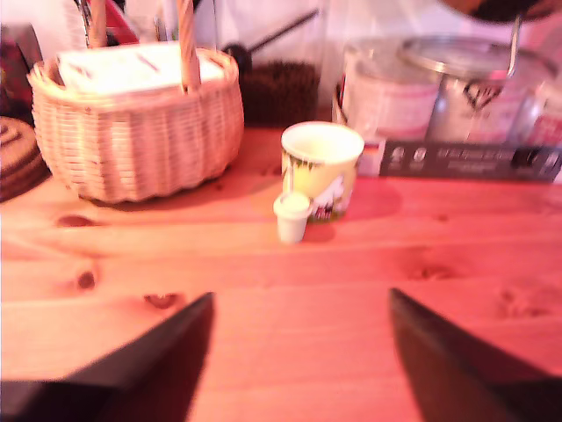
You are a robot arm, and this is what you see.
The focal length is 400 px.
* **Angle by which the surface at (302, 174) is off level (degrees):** 88
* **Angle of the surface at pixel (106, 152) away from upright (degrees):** 2
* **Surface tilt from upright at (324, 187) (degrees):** 5
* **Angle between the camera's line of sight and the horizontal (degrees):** 36
